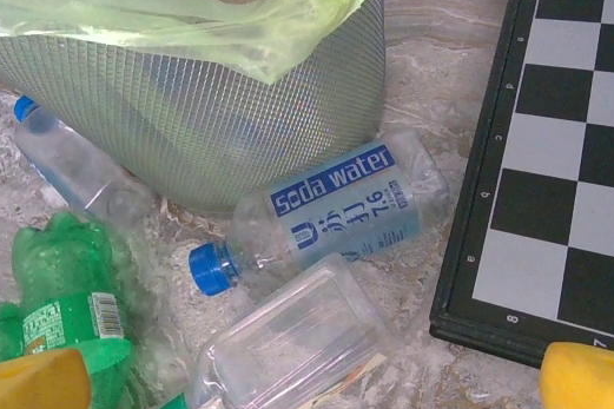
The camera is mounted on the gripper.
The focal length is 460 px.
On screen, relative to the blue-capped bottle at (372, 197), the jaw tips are lower.
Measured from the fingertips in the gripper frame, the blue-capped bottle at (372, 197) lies 0.035 m right, 0.040 m down and 0.165 m forward.
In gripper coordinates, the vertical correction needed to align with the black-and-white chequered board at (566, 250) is 0.056 m down.
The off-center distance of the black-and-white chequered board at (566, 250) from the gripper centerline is 0.133 m right.
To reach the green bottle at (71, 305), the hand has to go left.
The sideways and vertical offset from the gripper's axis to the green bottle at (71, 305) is 0.143 m left and 0.104 m down.
